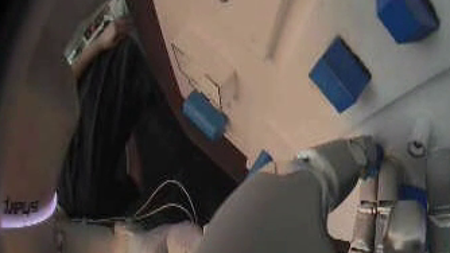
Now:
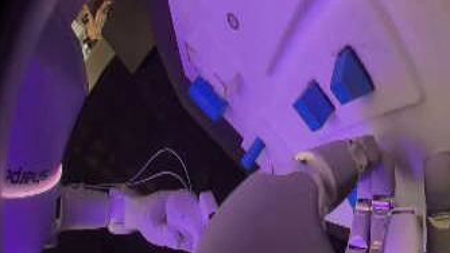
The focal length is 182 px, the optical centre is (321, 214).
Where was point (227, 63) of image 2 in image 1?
[219, 59]
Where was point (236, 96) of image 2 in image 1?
[234, 103]
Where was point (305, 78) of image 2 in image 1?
[323, 40]
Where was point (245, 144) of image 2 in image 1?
[249, 163]
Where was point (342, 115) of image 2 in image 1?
[380, 83]
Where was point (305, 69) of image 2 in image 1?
[323, 26]
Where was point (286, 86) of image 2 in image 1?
[295, 65]
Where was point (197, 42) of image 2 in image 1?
[184, 39]
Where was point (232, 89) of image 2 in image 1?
[228, 94]
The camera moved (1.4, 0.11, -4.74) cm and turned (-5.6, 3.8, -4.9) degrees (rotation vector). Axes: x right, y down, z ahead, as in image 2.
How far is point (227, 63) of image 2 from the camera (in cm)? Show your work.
Match in image 1: (219, 59)
Lens distortion: too large to triangulate
Depth: about 15.1 cm
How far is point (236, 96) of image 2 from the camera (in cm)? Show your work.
Match in image 1: (234, 103)
Lens distortion: too large to triangulate
Depth: about 21.0 cm
